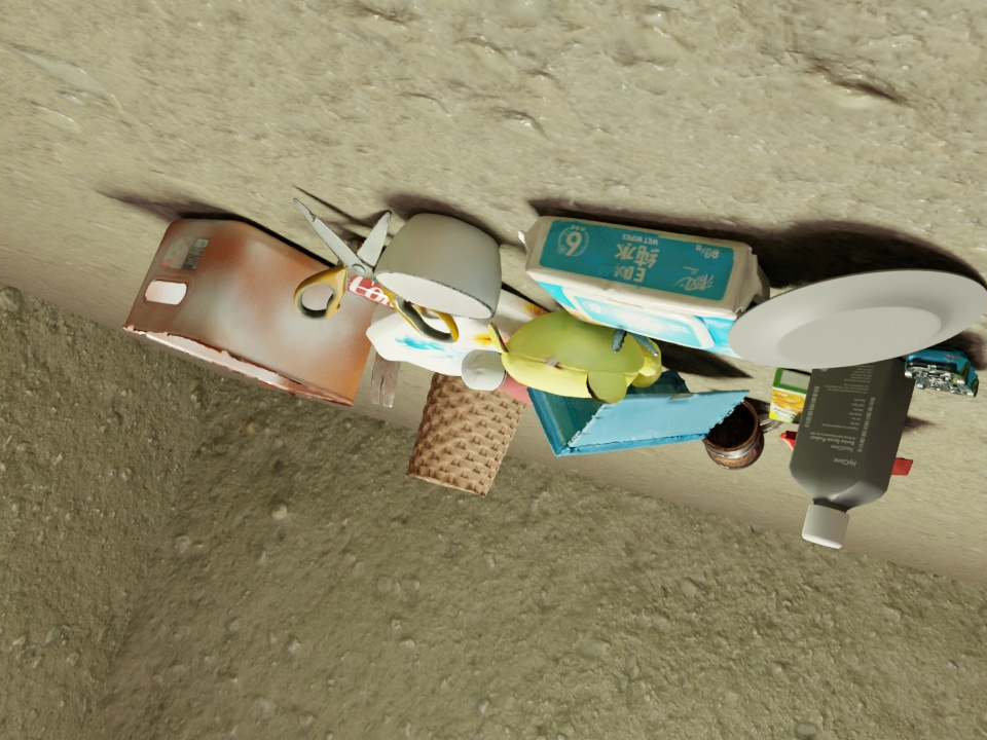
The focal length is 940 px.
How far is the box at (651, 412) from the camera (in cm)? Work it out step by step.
Edge pixels: (540, 422), (746, 397)
Actual size: about 22.8 cm
Size in pixels = sqrt((746 - 540)^2 + (422 - 397)^2) = 208 px
Distance from the camera = focal length * actual size / size in pixels = 940 * 22.8 / 208 = 103.0 cm
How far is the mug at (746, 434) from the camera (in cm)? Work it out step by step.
Edge pixels: (710, 458), (765, 406)
Actual size: about 9.9 cm
Size in pixels = sqrt((765 - 710)^2 + (458 - 406)^2) = 76 px
Distance from the camera = focal length * actual size / size in pixels = 940 * 9.9 / 76 = 122.4 cm
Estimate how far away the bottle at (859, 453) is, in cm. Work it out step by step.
Edge pixels: (875, 362), (829, 547)
Actual size: about 17.3 cm
Size in pixels = sqrt((875 - 829)^2 + (547 - 362)^2) = 191 px
Distance from the camera = focal length * actual size / size in pixels = 940 * 17.3 / 191 = 85.1 cm
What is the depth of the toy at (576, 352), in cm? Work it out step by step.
Edge pixels: (490, 325), (661, 371)
Actual size: about 17.1 cm
Size in pixels = sqrt((661 - 490)^2 + (371 - 325)^2) = 177 px
Distance from the camera = focal length * actual size / size in pixels = 940 * 17.1 / 177 = 90.8 cm
